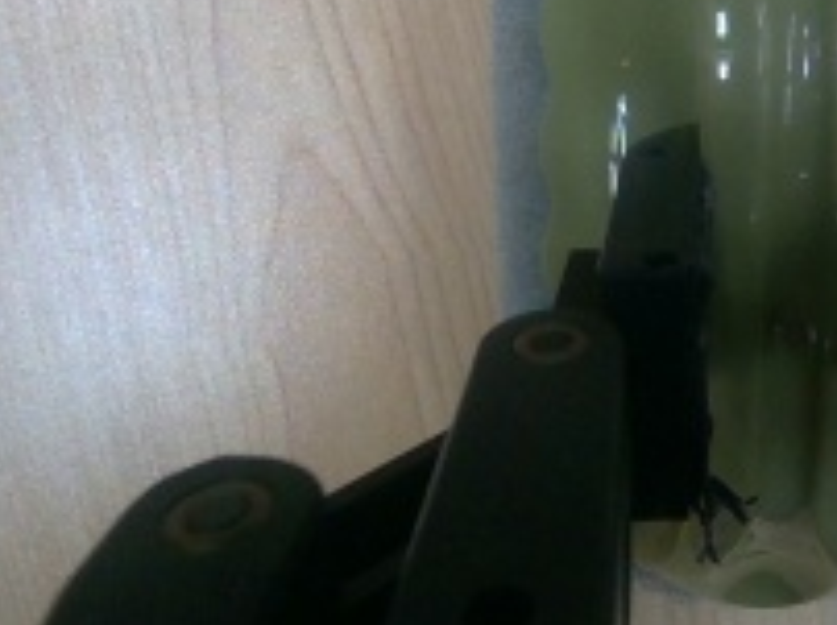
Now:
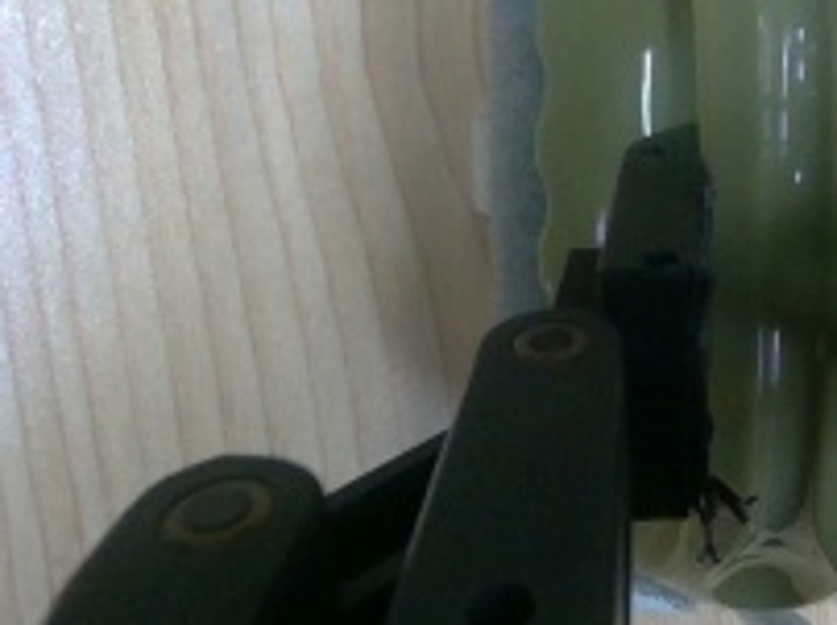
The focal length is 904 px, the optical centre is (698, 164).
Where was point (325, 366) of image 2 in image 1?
hidden
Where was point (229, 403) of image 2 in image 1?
hidden
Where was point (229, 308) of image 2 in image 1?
hidden
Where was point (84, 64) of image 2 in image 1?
out of view
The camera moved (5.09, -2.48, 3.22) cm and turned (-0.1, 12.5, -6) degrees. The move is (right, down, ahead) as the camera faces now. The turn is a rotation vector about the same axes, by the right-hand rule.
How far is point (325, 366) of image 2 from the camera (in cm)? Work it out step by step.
Match in image 1: hidden, so can't triangulate
Depth: about 15.5 cm
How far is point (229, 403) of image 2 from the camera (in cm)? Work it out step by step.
Match in image 1: hidden, so can't triangulate
Depth: about 14.8 cm
